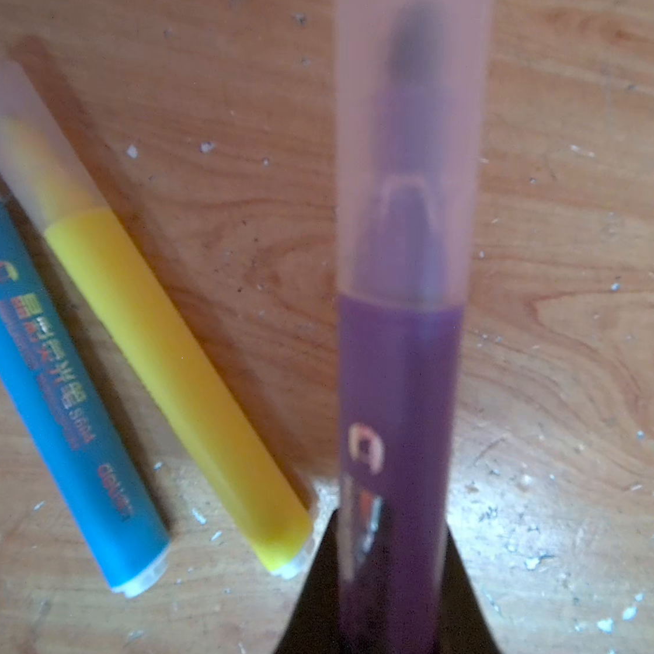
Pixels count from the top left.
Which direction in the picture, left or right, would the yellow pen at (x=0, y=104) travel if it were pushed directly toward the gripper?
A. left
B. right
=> B
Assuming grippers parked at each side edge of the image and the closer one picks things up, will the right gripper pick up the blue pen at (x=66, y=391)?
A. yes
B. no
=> B
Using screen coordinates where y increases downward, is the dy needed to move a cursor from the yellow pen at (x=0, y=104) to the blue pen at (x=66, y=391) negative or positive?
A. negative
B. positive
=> B
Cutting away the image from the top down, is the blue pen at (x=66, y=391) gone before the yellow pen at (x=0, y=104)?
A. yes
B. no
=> B
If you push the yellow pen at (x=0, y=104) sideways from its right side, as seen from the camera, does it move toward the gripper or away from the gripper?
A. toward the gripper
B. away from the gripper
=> B
